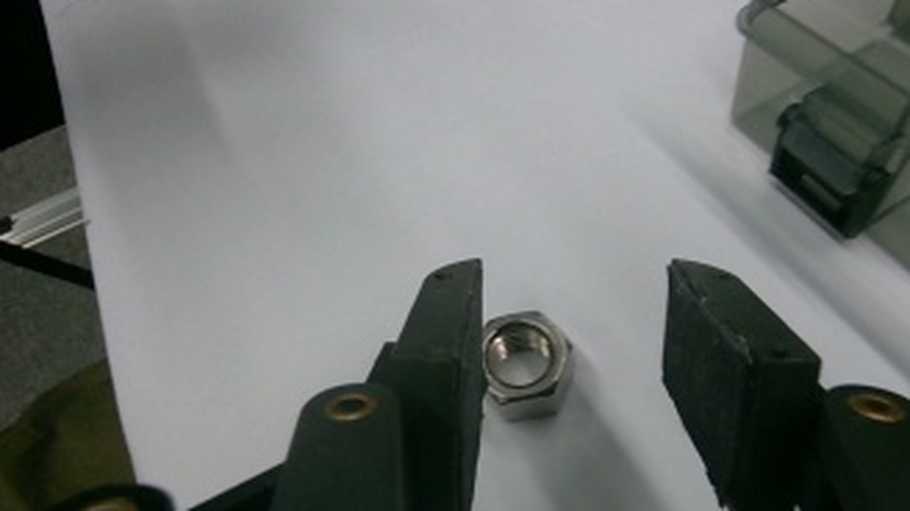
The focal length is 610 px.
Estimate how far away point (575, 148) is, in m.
0.177
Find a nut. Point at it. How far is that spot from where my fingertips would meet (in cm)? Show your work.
Where the fingertips would meet: at (571, 306), depth ≈ 11.2 cm
Nut: at (525, 345), depth ≈ 13.6 cm
Ahead = object depth - fingertip depth = 13.6 - 11.2 = 2.4 cm
Right of the fingertips ≈ -0.8 cm
Down from the fingertips ≈ 1.0 cm
Distance = √(ahead² + right² + down²) = √(2.4² + (-0.8)² + 1.0²) = 2.7 cm
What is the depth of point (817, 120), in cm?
13.3
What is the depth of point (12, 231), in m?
1.065
